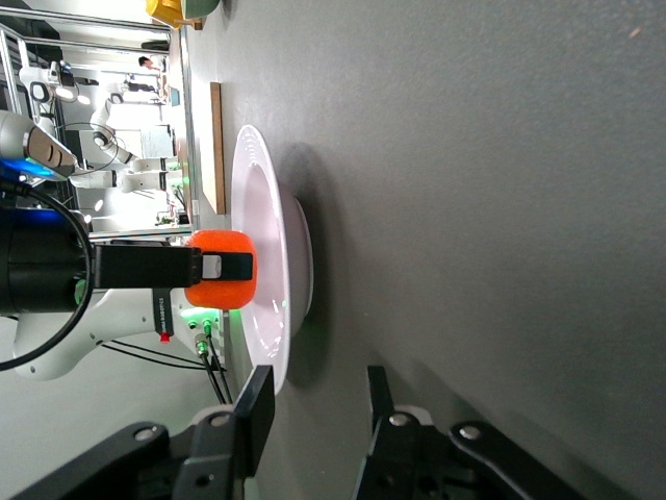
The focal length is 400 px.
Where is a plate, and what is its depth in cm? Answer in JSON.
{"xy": [285, 250], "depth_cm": 23.0}
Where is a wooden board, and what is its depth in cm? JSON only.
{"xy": [213, 176], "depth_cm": 75.9}
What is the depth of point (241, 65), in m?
0.498
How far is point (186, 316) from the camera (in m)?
0.859
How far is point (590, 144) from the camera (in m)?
0.098
